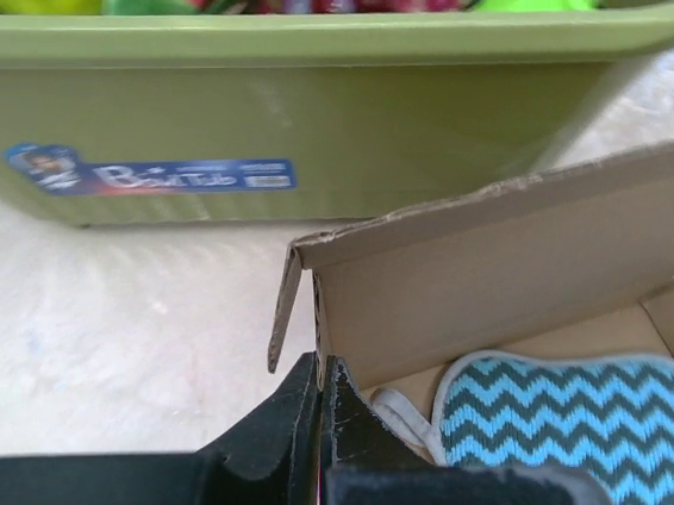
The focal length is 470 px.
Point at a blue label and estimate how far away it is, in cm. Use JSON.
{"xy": [55, 167], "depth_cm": 19.7}
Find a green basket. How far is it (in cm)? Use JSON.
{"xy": [379, 113], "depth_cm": 16.8}
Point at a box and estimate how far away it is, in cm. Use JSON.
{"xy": [574, 262], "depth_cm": 18.0}
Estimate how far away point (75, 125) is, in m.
0.169
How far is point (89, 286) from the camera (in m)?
0.275
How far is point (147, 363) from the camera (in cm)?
26.1
